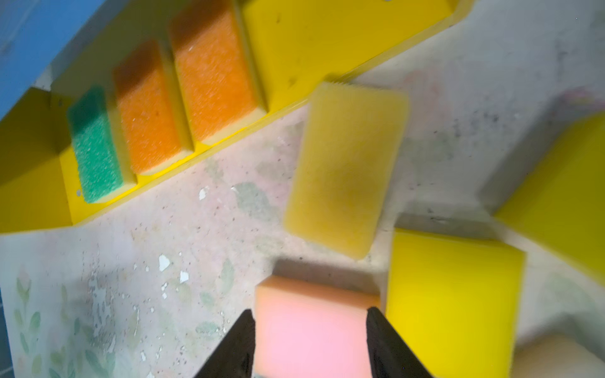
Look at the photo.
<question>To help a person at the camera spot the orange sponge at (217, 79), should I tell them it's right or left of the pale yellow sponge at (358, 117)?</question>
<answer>left</answer>
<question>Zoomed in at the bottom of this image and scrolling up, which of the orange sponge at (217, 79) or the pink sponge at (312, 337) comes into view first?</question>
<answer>the pink sponge</answer>
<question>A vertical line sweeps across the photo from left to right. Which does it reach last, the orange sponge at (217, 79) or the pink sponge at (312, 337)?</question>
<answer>the pink sponge</answer>
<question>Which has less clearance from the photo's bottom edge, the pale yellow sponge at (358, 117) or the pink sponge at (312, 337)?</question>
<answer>the pink sponge</answer>
